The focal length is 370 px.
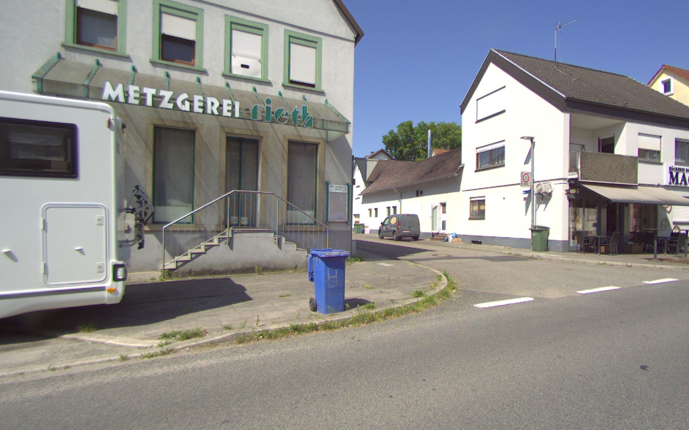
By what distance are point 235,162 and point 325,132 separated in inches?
108

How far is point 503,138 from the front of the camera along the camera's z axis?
64.0 ft

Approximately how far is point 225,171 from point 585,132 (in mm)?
17812

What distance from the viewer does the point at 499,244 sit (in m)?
19.0

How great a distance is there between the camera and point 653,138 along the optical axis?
18.3 meters

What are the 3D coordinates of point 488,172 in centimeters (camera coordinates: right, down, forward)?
(798, -226, 2063)

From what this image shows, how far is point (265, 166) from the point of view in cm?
1047

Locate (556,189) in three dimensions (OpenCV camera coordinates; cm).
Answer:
(936, -107, 1640)

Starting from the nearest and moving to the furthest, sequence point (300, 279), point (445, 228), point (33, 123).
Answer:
point (33, 123) → point (300, 279) → point (445, 228)

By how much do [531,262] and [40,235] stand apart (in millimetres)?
12495

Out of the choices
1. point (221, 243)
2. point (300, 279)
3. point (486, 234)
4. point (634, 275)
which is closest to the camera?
point (300, 279)

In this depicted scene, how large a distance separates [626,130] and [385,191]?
19894 millimetres

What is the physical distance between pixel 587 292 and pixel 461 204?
15586mm

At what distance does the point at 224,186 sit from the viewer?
10686 mm

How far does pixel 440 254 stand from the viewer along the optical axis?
46.3 feet

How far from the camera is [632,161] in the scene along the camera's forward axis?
17538 millimetres

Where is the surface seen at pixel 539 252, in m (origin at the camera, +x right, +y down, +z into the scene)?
(7.76, 1.43, 14.77)

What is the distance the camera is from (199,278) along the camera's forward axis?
8.21 m

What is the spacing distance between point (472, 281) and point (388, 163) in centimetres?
3577

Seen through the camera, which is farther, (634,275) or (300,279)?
(634,275)

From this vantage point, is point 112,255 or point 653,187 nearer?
point 112,255

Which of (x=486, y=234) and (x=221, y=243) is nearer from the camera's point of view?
(x=221, y=243)

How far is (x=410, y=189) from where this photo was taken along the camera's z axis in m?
29.7
